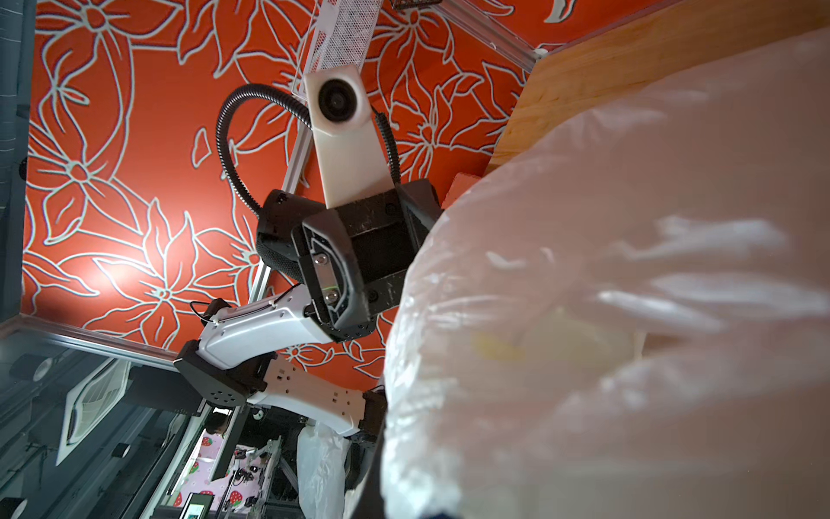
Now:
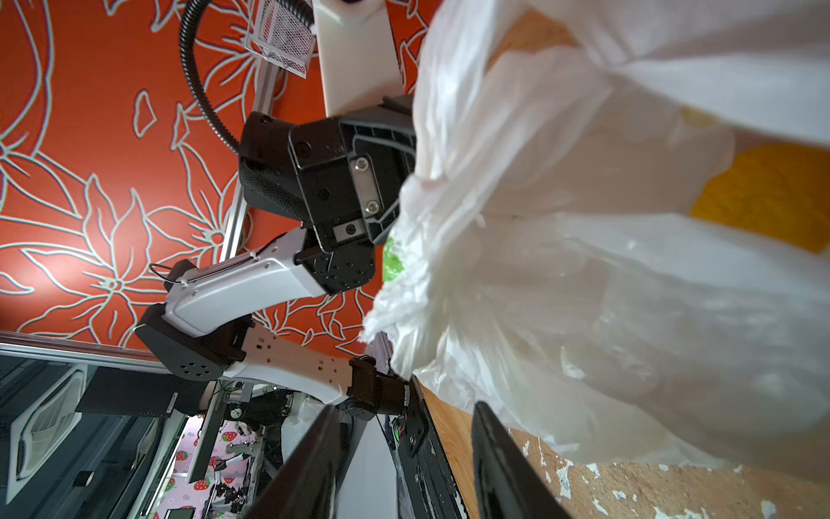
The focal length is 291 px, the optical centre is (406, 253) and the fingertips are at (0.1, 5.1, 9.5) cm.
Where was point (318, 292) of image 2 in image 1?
[326, 340]
